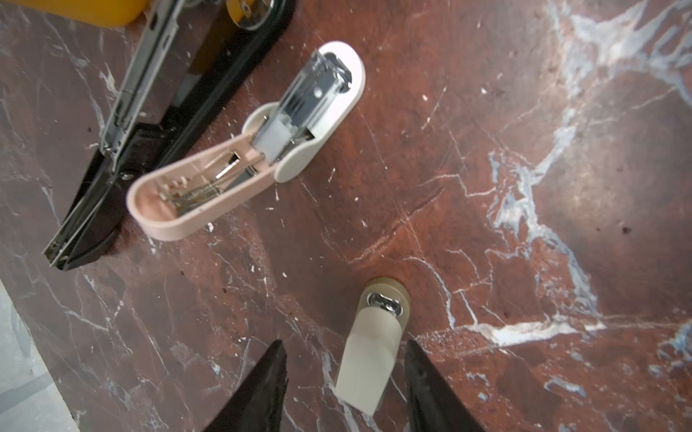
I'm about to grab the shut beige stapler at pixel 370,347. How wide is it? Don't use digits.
Two centimetres
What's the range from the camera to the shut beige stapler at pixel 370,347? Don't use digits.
Ten centimetres
